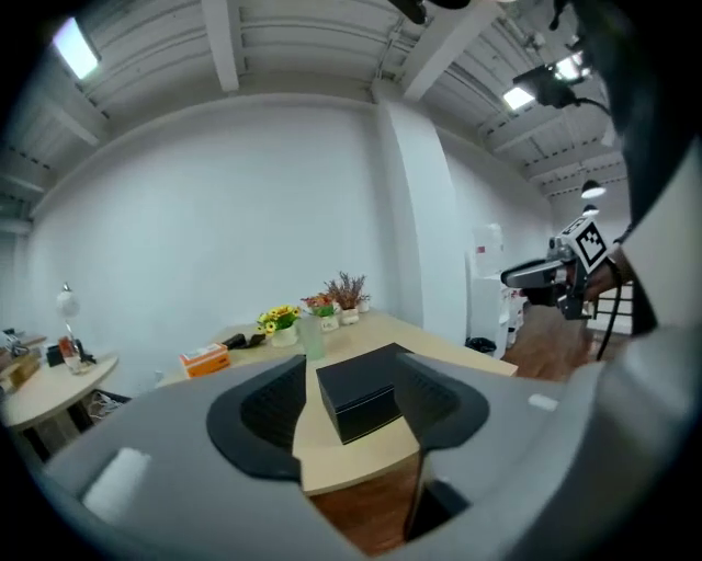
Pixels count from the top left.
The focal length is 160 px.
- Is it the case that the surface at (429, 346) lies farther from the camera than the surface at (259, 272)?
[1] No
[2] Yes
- 1
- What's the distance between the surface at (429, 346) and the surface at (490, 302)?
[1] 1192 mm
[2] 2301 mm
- 1
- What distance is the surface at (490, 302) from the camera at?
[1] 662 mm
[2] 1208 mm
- 2
